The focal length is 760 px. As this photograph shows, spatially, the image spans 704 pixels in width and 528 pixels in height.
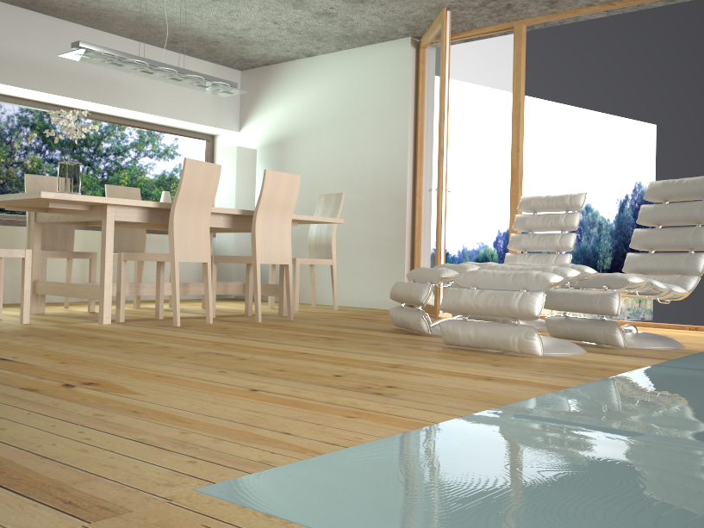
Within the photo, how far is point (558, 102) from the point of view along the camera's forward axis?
612 centimetres

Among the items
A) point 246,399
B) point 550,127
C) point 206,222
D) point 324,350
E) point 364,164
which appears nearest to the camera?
point 246,399

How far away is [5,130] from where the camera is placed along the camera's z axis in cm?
655

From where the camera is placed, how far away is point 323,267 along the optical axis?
7.40 m

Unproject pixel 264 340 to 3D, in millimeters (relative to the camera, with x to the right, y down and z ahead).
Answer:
(-447, 393, 3910)

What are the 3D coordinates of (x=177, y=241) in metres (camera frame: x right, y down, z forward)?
(-1.06, -0.14, 4.61)

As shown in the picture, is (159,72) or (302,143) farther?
(302,143)

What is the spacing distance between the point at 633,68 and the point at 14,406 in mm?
5137

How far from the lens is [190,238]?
4.72m

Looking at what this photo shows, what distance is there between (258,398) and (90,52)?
3.47 meters

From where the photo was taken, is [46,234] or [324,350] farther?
[46,234]

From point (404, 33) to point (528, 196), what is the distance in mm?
1944

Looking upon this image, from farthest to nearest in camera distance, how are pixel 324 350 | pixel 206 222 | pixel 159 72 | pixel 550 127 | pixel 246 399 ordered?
pixel 550 127 > pixel 159 72 > pixel 206 222 > pixel 324 350 > pixel 246 399

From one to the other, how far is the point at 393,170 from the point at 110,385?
4806 millimetres

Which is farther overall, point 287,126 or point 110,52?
point 287,126

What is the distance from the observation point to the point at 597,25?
593cm

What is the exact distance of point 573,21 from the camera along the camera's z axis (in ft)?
19.9

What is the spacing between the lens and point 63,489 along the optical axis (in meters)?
1.33

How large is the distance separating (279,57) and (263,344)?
180 inches

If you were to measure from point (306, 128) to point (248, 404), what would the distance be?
5675 millimetres

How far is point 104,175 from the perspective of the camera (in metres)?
7.35

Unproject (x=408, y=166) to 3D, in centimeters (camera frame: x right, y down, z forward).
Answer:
(51, -87, 683)

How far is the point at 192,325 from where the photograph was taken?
15.4 ft
